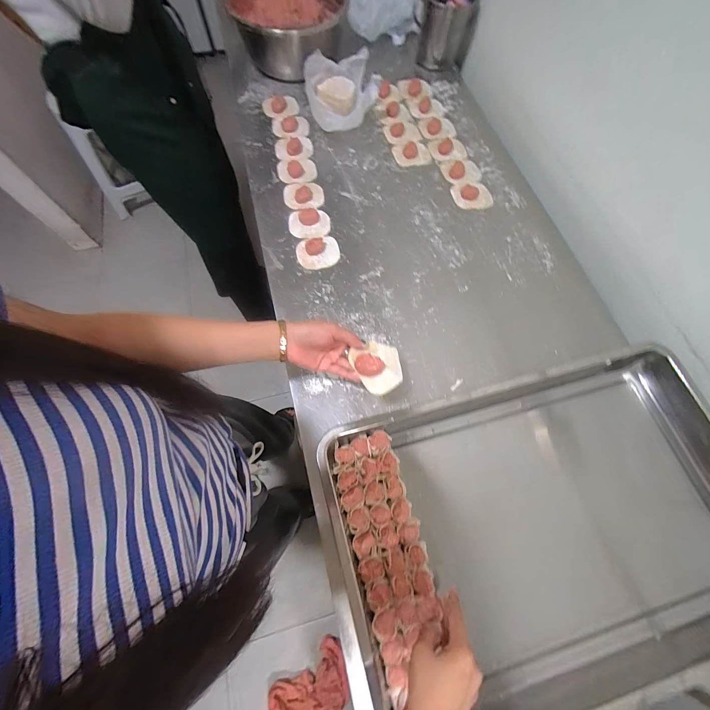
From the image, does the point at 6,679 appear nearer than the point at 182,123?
Yes

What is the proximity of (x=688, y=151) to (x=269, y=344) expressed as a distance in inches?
55.45

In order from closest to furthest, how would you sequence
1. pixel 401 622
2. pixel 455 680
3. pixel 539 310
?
pixel 455 680, pixel 401 622, pixel 539 310

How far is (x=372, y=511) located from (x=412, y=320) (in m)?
0.323

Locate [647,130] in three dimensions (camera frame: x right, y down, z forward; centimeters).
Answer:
(90.9, -70.1, 99.1)

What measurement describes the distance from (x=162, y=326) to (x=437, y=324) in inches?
16.87

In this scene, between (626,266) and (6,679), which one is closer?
(6,679)

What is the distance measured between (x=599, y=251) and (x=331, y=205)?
3.949 feet

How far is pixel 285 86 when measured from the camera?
2.658ft

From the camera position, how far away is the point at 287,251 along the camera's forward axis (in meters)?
0.627

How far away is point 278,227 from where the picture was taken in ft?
2.113

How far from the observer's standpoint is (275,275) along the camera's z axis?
607 millimetres

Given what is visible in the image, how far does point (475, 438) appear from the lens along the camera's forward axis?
20.06 inches

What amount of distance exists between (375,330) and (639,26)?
3.477ft

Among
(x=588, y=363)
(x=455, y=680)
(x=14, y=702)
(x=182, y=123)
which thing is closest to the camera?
(x=14, y=702)

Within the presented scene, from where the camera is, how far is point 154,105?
2.110 feet

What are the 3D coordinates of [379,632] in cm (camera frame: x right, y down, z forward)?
(2.9, 33.8, 38.5)

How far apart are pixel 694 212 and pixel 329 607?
1.796 metres

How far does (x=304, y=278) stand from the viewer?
1.993 ft

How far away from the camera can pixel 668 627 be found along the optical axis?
41.2cm

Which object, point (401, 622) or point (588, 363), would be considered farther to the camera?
point (588, 363)

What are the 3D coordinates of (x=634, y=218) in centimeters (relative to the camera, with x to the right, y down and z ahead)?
(102.9, -50.5, 117.2)

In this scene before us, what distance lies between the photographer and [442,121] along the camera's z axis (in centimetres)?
74.9
